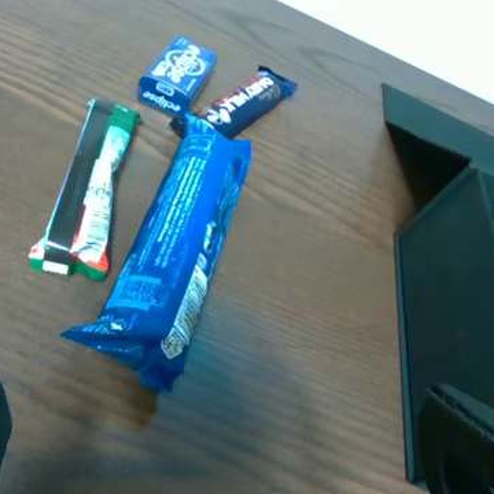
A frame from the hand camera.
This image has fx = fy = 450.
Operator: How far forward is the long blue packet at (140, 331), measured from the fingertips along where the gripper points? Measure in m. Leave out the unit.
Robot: 0.081
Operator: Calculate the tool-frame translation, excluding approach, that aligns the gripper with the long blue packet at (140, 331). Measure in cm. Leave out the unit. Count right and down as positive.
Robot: -2.8, 4.1
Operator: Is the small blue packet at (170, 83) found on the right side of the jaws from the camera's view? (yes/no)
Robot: No
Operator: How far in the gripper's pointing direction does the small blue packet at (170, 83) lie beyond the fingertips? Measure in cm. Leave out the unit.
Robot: 27.3
